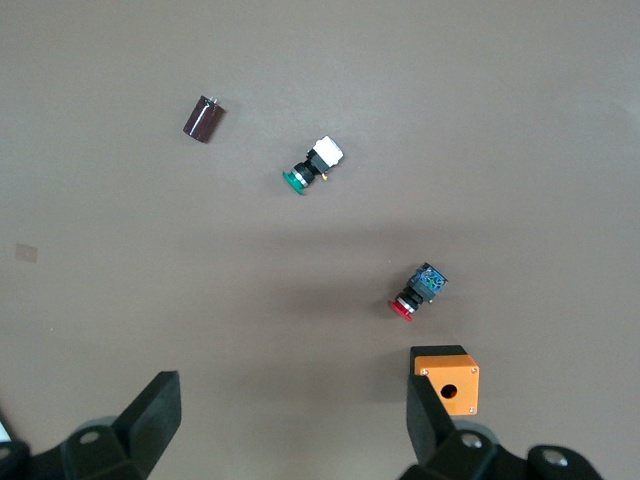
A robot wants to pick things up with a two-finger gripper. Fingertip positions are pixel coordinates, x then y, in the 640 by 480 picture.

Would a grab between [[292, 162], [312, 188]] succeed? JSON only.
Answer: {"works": true}

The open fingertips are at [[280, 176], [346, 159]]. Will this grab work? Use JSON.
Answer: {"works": true}

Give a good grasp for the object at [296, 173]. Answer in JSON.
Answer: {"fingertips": [[299, 149], [330, 184]]}

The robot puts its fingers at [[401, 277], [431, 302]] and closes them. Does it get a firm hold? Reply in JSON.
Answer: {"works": true}

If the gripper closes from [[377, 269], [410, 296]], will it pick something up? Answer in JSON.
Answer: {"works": false, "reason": "finger_hits_object"}

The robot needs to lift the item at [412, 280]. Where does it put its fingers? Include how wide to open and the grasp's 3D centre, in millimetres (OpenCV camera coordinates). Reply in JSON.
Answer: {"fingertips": [[398, 270], [439, 303]], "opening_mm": 75, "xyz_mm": [134, 64, 538]}

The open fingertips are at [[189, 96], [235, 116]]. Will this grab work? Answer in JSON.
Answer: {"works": true}

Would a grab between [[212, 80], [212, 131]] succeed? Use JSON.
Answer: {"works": false, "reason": "finger_hits_object"}

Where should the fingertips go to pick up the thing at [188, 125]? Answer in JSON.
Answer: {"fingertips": [[188, 110], [222, 131]]}

